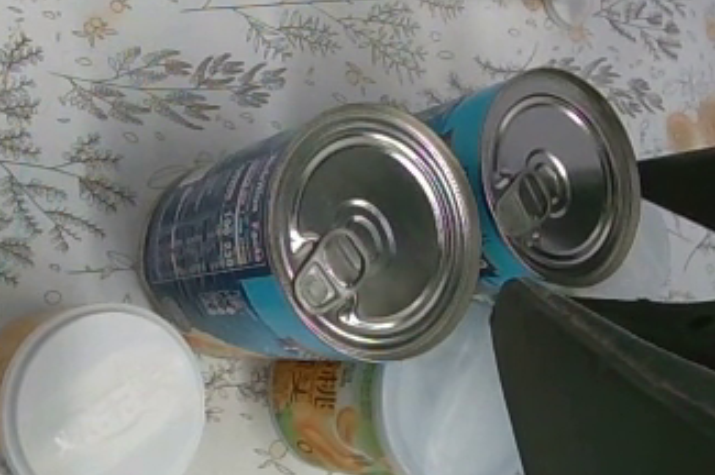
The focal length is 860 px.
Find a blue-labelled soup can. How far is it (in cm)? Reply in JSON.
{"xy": [324, 242], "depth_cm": 27.4}
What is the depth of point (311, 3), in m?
0.421
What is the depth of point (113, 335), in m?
0.270
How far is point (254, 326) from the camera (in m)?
0.290
